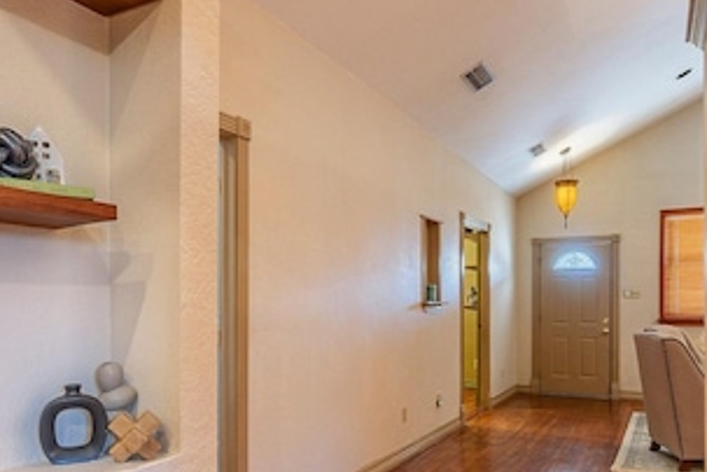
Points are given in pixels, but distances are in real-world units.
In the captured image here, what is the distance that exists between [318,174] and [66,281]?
2.25 meters

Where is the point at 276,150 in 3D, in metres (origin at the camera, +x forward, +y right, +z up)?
(3.19, -0.40, 0.42)

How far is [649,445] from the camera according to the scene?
4.95m

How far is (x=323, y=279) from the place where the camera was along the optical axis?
139 inches

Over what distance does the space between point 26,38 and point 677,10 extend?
4.68 m

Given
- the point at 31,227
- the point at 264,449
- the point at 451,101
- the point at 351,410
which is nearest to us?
the point at 31,227

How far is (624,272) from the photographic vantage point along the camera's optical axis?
7497mm

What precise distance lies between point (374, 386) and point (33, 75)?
3.15m

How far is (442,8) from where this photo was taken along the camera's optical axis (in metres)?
3.57

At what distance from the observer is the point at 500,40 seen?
13.6 feet

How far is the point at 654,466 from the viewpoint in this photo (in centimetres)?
435

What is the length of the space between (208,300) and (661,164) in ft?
23.8

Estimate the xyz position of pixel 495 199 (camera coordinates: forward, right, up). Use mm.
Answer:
(7118, 1635, 375)

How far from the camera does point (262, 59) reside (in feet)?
10.2

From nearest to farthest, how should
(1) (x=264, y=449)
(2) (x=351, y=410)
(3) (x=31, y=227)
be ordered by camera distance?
1. (3) (x=31, y=227)
2. (1) (x=264, y=449)
3. (2) (x=351, y=410)

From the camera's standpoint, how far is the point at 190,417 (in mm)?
1368

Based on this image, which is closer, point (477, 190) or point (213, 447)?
point (213, 447)

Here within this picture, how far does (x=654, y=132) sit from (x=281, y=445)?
637 centimetres

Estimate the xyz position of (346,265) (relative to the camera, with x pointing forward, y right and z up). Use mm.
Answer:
(3789, -48, -202)

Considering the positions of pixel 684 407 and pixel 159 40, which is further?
pixel 684 407

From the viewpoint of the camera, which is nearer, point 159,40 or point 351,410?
point 159,40

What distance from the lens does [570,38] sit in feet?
14.8

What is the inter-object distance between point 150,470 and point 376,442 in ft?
9.92
